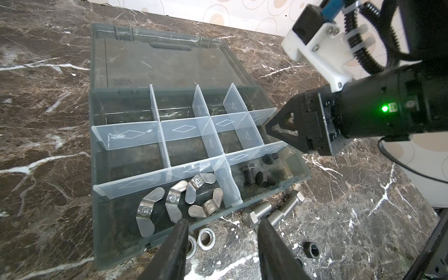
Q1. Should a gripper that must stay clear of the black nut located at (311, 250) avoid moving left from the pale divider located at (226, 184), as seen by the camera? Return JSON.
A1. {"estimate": "no"}

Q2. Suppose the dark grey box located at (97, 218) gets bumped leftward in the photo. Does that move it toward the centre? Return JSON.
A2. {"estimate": "no"}

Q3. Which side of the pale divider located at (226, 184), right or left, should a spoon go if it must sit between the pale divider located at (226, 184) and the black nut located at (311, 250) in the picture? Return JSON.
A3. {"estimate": "right"}

